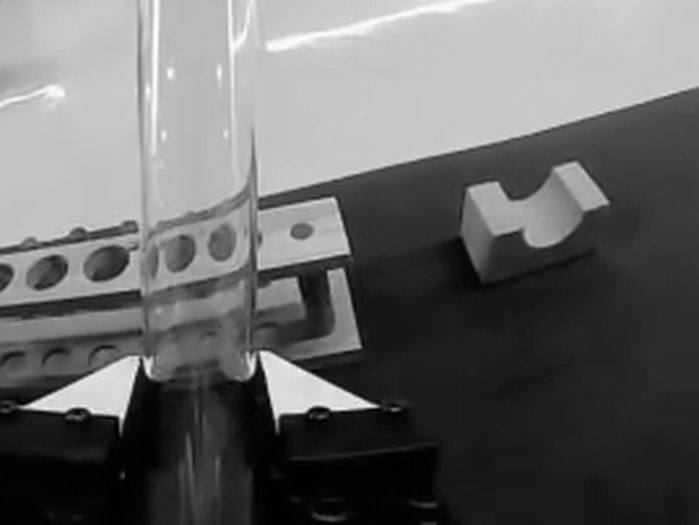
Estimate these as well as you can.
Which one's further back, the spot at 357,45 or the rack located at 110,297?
the spot at 357,45
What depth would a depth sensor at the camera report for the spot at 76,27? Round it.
276 centimeters
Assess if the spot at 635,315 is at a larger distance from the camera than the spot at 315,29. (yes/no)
no
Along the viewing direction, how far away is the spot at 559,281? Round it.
31 centimeters
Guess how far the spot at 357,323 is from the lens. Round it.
30 centimeters
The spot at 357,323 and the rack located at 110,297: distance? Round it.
13 centimeters
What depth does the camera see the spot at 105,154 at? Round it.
182 centimeters
